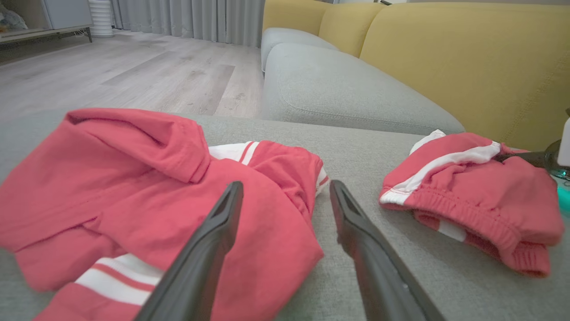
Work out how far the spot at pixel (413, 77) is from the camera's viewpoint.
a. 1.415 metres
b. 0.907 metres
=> b.
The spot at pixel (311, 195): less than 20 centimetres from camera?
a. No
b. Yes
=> b.
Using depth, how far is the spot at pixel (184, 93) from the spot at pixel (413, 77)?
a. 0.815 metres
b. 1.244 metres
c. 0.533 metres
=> b.
